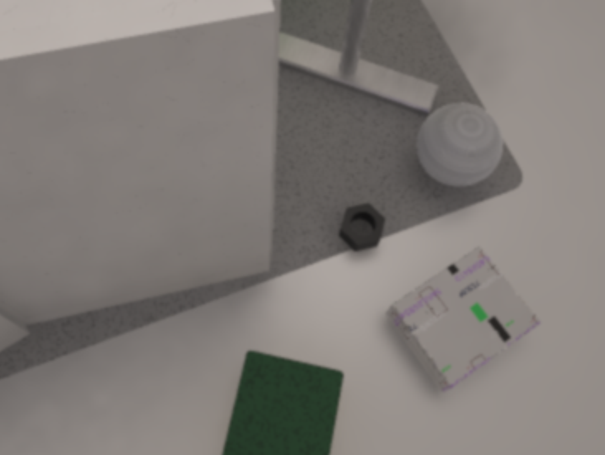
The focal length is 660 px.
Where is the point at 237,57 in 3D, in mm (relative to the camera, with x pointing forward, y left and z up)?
(249, 25, 65)

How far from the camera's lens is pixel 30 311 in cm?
46.9

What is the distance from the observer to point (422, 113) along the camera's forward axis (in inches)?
22.57

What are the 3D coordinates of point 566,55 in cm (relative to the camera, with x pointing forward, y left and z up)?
(61.0, -24.3, 15.9)

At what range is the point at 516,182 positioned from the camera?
560 millimetres

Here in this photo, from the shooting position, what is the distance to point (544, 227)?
21.55 inches

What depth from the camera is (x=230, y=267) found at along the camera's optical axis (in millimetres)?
489

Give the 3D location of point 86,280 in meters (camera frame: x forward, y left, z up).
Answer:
(0.438, 0.143, -0.035)

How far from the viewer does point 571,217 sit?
21.72 inches

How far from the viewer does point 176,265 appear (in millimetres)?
455

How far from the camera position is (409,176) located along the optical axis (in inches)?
21.93

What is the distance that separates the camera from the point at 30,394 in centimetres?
48.0
